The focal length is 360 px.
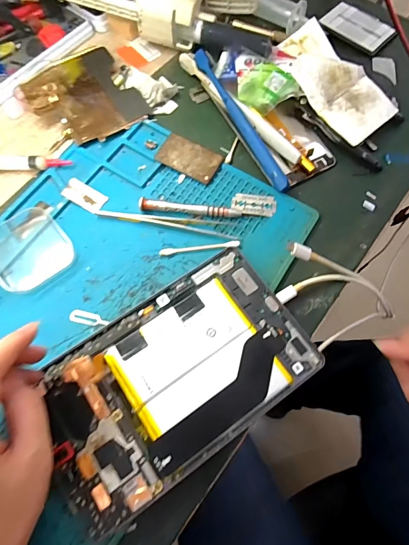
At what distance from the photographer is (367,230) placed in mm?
328

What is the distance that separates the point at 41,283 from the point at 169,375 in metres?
0.140

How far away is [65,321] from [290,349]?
188mm

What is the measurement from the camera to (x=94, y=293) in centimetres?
32.4

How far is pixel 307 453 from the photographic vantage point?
3.338 feet

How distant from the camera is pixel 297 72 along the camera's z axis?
350mm

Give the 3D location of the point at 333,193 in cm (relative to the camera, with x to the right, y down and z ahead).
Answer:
(12.8, -7.8, 34.7)

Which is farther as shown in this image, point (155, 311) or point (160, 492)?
point (155, 311)

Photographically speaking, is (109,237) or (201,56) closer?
(109,237)

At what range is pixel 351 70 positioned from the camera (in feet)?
1.176

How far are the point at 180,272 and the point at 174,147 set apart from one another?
13.3 centimetres

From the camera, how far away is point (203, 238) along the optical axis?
1.092 feet

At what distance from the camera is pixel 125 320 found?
306mm

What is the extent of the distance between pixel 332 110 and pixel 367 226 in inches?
4.90

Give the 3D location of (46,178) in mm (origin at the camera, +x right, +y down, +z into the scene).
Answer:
(-150, -91, 365)

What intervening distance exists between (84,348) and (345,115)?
12.88 inches

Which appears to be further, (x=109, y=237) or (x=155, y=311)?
(x=109, y=237)

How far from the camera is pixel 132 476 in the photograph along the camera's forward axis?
26.4 cm

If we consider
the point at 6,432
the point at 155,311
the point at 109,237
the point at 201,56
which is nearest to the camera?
the point at 6,432

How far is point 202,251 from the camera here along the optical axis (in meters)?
0.329

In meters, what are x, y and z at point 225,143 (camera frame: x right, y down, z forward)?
(0.023, -0.135, 0.375)

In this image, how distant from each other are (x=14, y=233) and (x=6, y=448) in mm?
188

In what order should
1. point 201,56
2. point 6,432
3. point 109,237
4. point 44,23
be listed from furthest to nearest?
point 44,23 > point 201,56 > point 109,237 > point 6,432
